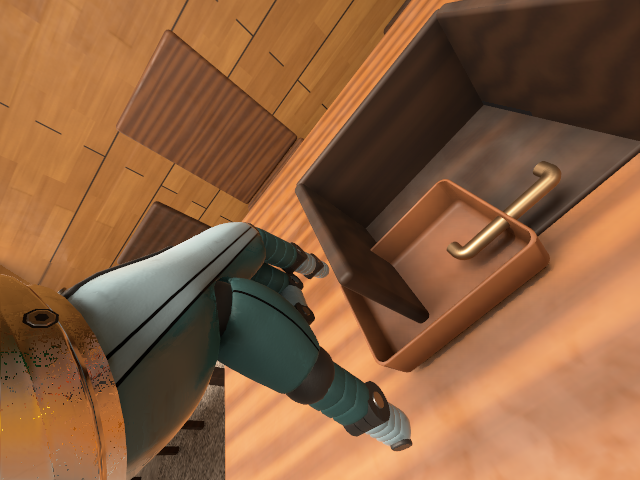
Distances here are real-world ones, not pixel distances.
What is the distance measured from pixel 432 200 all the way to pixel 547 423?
196 mm

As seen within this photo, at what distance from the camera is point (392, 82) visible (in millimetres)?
290

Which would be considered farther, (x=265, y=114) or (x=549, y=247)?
(x=265, y=114)

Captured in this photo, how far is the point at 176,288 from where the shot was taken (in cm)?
6.6

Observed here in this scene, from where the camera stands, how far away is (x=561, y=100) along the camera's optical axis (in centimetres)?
23.5

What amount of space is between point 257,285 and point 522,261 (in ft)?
0.660

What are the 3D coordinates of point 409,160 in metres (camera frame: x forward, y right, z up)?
(0.350, 0.115, 0.102)

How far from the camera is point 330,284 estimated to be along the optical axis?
0.406 metres

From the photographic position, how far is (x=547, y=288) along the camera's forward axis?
0.216 meters

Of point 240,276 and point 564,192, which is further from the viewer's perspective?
point 564,192

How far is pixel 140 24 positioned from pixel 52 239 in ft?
5.830

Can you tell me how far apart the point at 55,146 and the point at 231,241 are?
259.6 cm

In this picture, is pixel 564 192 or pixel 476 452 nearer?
pixel 476 452

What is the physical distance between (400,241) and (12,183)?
2.804m

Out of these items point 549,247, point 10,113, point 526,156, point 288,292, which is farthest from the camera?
point 10,113

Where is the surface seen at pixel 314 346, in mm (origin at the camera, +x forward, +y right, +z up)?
(88, -2, -34)

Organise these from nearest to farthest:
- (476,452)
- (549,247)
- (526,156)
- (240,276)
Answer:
(240,276)
(476,452)
(549,247)
(526,156)

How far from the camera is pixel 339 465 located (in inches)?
10.91

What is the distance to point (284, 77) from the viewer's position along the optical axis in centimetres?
202.0

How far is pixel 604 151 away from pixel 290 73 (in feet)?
7.158

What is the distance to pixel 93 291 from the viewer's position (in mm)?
58

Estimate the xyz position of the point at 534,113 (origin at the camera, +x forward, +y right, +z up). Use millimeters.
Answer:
(276, 217, 128)

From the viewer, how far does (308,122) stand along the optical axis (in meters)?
2.249
